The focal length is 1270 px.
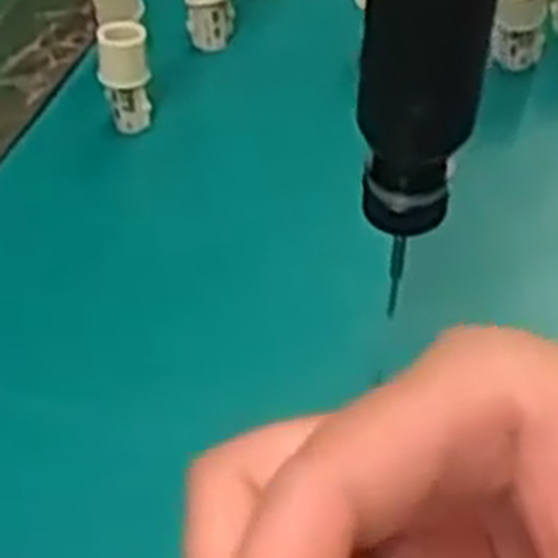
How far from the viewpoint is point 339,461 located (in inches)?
7.74

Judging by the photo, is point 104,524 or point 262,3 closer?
point 104,524

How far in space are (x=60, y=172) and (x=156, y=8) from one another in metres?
0.106

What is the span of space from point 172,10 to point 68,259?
0.143 m

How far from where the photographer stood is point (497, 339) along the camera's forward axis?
218 mm

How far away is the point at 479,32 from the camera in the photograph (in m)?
0.329

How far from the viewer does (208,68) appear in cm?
54.5

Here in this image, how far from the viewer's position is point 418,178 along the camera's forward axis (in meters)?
0.356

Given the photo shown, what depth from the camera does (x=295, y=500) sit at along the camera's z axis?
0.192 m

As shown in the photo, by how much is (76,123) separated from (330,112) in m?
0.107

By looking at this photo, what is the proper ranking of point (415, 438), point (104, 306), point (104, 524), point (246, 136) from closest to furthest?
point (415, 438) → point (104, 524) → point (104, 306) → point (246, 136)

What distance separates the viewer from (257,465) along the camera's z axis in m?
0.219

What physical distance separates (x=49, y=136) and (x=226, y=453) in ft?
1.020

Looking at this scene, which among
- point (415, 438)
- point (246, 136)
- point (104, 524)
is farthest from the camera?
point (246, 136)

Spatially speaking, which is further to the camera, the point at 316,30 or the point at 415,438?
the point at 316,30

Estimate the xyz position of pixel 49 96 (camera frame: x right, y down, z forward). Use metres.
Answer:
(-0.095, -0.075, 0.532)

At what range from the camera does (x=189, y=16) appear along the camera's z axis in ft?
1.775

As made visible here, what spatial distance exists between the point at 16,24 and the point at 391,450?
16.32 inches

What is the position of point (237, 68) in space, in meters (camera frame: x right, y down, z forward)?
(-0.018, -0.089, 0.550)

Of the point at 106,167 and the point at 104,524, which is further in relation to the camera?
the point at 106,167

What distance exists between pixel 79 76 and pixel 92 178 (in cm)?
5.8

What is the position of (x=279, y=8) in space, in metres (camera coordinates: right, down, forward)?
(0.000, -0.119, 0.577)

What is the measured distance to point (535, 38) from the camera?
51.7cm
